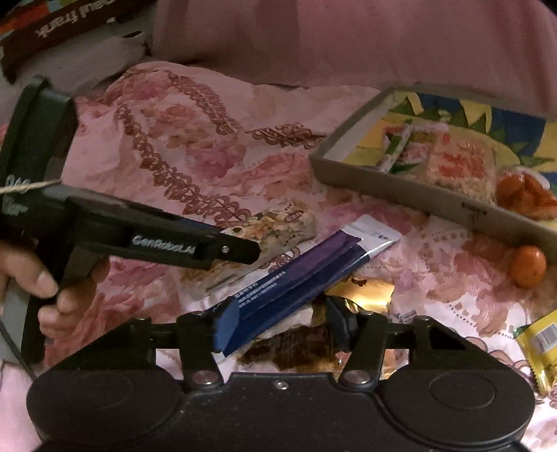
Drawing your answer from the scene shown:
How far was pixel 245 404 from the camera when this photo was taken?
0.047m

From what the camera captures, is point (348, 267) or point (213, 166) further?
point (213, 166)

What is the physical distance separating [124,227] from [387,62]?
0.634m

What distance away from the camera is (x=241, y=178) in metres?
0.355

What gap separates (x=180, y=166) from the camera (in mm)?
424

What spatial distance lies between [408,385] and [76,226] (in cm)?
12.8

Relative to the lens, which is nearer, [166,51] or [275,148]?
[275,148]

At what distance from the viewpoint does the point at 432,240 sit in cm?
19.4

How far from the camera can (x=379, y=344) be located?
0.233ft

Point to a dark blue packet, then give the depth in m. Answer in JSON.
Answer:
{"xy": [306, 275], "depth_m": 0.189}

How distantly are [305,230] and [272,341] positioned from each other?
0.340 feet

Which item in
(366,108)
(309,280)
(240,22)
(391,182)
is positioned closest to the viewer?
(309,280)

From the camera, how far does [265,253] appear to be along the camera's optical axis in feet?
0.724

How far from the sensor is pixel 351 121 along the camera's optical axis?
0.319 meters

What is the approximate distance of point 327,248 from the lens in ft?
0.665

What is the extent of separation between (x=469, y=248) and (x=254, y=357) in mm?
188

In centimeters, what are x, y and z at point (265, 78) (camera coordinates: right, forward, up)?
(-5.3, 72.3, 51.9)

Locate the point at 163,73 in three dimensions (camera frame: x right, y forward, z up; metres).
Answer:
(-0.268, 0.454, 0.376)
